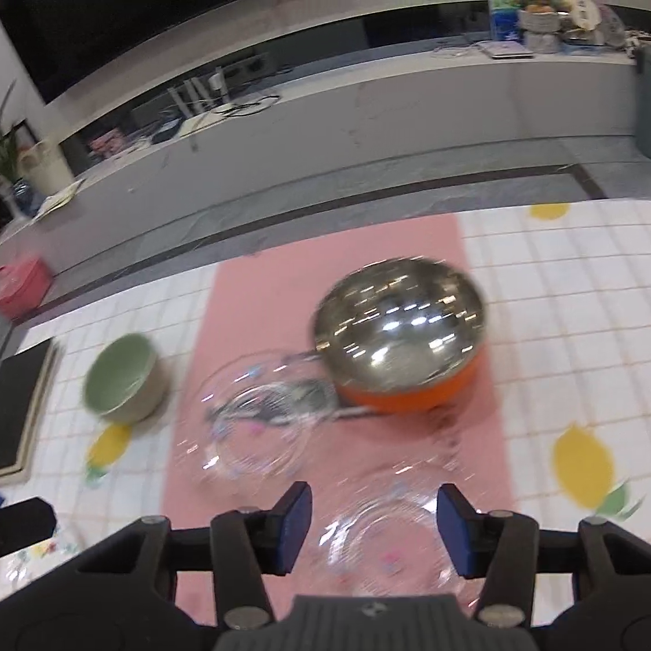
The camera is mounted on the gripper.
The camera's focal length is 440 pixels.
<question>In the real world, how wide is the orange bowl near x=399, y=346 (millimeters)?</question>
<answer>About 124 mm, judging by the image.</answer>
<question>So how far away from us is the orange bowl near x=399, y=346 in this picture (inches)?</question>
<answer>It's roughly 13.2 in from the lens.</answer>
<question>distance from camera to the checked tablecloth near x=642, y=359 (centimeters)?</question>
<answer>Close to 32.0 cm.</answer>
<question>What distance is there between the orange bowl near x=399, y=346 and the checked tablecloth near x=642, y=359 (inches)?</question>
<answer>I'd say 8.2 in.</answer>
